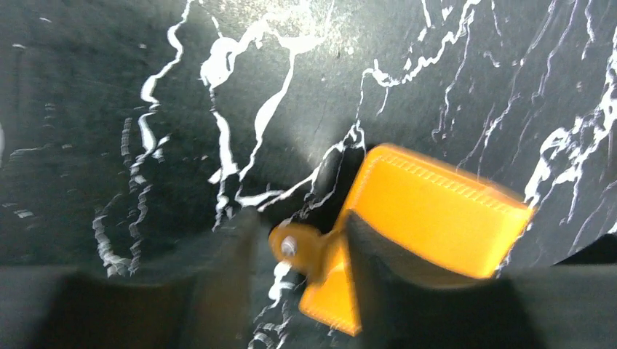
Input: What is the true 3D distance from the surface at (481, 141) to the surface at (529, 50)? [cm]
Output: roughly 5.4 cm
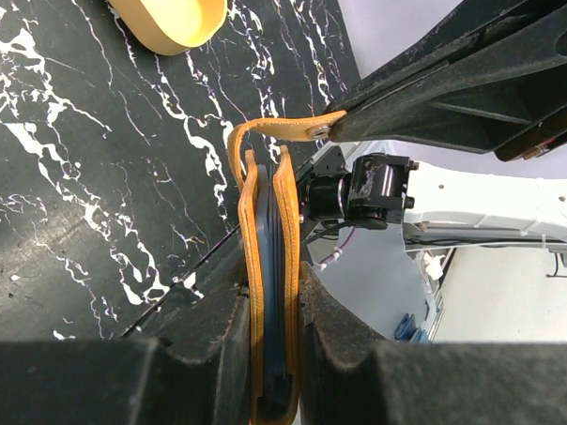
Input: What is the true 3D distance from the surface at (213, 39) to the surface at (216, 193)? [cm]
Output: roughly 17.0 cm
